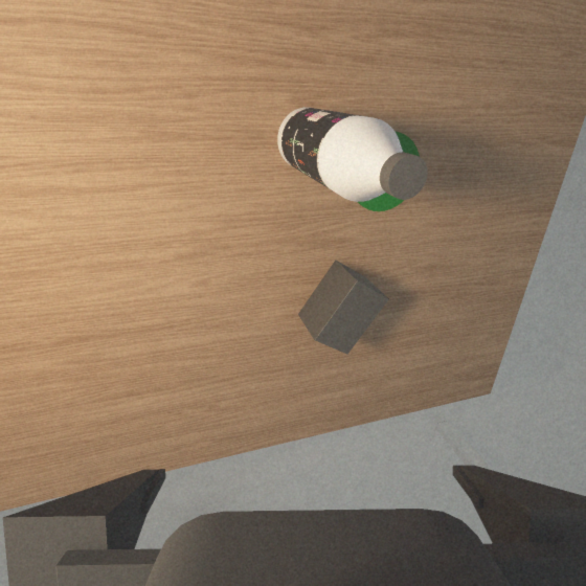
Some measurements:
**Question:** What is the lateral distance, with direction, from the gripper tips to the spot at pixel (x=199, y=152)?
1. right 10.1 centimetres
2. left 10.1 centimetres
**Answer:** 2. left 10.1 centimetres

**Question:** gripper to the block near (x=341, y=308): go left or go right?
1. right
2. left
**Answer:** 1. right

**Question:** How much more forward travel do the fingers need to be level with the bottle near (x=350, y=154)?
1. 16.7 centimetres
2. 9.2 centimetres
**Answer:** 1. 16.7 centimetres

